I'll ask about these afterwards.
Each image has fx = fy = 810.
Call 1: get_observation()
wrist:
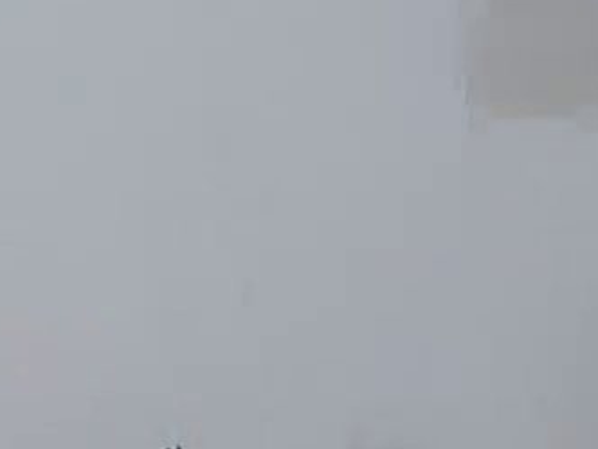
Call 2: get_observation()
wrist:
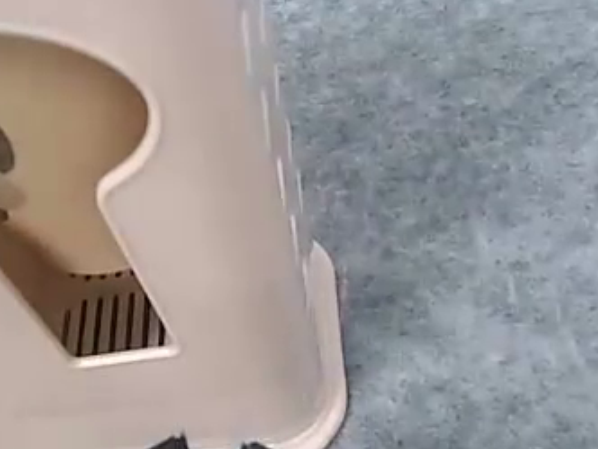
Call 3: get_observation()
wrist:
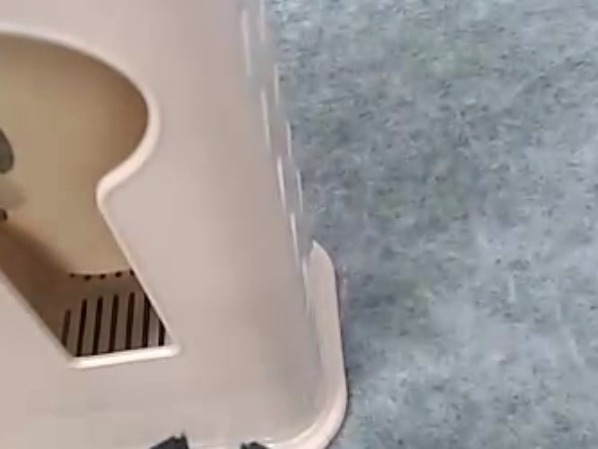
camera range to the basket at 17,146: 13.0 centimetres.
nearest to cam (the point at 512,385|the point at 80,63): The point at 80,63.
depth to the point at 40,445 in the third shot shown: 18.7 centimetres.
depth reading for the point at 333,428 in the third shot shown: 19.1 centimetres.
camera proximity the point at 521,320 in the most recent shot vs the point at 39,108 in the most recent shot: The point at 39,108 in the most recent shot.
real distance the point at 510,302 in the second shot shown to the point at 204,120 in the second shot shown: 11.5 centimetres.
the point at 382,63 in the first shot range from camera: 36.9 centimetres.
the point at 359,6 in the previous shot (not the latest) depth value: 29.4 centimetres.
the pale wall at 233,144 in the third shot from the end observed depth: 38.7 centimetres.
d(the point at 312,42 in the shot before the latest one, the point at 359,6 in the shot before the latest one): 2.2 centimetres.
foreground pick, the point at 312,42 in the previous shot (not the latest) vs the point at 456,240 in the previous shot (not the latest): The point at 456,240 in the previous shot (not the latest).
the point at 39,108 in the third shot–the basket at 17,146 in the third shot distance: 1.0 centimetres.
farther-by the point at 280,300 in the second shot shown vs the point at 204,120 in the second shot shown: 3.6 centimetres.
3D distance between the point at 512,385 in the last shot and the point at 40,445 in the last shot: 11.3 centimetres.
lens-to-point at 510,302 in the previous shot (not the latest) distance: 20.7 centimetres.
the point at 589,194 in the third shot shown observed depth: 22.4 centimetres.
